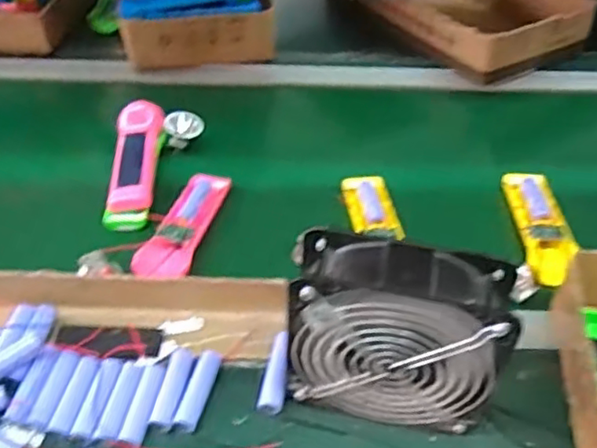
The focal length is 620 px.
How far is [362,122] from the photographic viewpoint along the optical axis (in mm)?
1062

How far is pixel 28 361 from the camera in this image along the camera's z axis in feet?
1.646

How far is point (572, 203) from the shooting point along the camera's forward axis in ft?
3.937

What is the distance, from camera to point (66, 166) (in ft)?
4.330

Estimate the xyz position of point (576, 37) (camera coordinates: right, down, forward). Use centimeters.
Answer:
(40.1, -26.8, 88.5)

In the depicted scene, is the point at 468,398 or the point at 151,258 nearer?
the point at 468,398

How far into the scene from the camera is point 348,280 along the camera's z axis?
1.336ft

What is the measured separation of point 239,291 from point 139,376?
0.109 meters

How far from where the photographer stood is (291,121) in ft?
3.522

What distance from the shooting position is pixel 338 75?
90.8 cm

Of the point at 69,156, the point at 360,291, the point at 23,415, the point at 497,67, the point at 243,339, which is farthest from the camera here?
the point at 69,156

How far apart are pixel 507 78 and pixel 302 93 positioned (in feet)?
1.127

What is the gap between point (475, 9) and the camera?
1040mm

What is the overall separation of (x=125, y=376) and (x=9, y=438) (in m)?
0.094

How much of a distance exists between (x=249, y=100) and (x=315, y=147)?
0.144 m

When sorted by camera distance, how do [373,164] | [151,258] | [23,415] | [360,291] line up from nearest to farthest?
[360,291] → [23,415] → [151,258] → [373,164]

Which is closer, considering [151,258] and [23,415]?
[23,415]

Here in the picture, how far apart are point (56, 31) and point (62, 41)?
0.022 meters

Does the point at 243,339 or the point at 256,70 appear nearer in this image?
the point at 243,339

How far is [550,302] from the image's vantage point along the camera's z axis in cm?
56.1

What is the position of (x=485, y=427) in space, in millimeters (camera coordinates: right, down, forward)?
(145, 158, 479)

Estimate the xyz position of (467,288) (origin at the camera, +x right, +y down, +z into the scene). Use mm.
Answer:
(114, 43, 413)

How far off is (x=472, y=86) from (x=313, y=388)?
558mm
